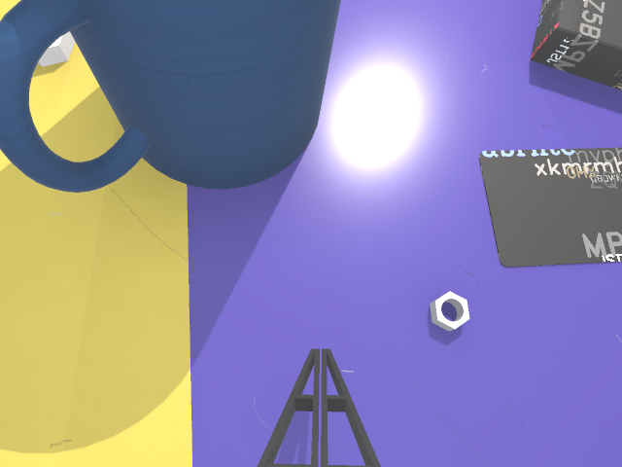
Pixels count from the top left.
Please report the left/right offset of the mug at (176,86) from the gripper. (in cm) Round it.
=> Best guess: 4 cm left.
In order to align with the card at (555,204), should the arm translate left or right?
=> right
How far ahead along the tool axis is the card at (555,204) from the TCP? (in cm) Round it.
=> Still 6 cm.
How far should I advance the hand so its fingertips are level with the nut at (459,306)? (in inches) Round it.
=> 1 in ahead.
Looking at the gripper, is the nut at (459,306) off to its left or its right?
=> Right, no doubt.
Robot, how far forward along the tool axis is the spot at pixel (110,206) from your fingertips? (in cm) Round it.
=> Something like 4 cm.
